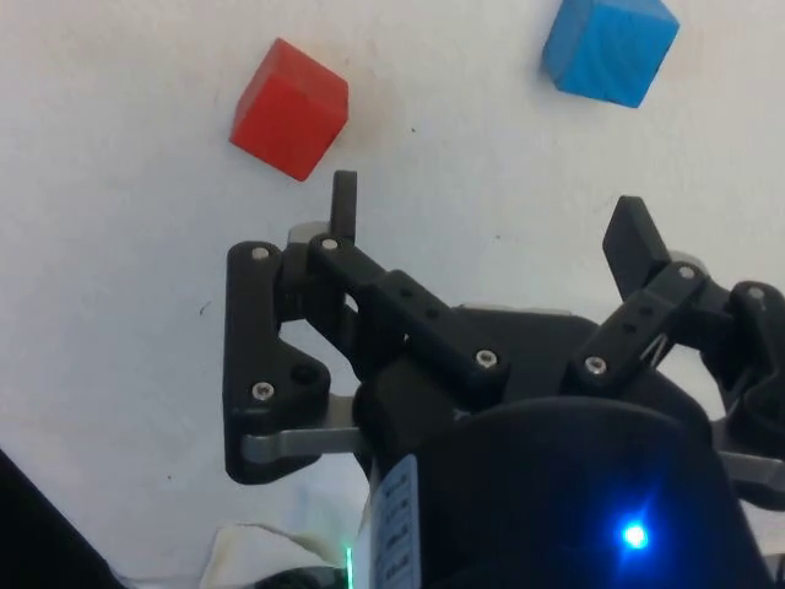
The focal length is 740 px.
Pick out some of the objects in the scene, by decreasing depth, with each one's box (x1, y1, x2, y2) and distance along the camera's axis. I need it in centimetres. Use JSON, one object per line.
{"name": "red cube", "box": [231, 38, 348, 180], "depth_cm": 40.5}
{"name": "blue cube", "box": [543, 0, 680, 108], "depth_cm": 39.0}

